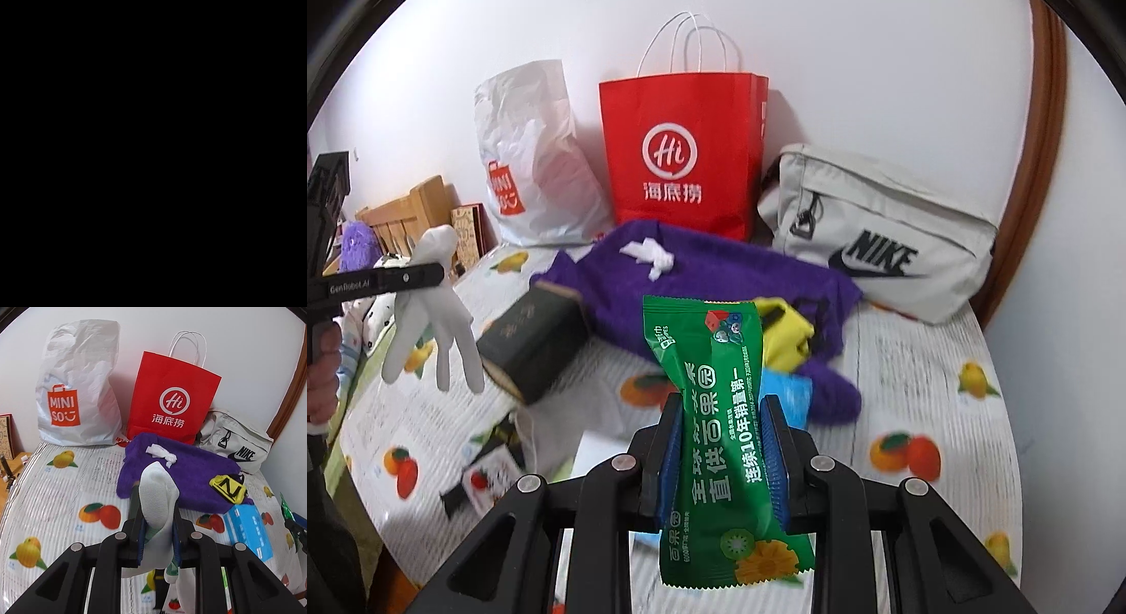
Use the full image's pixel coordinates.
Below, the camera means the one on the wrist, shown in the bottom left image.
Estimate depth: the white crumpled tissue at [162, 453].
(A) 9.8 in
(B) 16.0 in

B

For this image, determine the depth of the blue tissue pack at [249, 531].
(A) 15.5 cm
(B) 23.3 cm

B

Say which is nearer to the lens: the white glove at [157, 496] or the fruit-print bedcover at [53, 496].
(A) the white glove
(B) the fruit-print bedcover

A

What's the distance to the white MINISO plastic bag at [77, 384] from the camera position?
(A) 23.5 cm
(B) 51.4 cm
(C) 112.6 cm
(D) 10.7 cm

A

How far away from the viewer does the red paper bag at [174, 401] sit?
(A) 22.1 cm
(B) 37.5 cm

B

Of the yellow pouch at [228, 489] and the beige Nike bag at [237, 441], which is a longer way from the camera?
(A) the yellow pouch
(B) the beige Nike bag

B

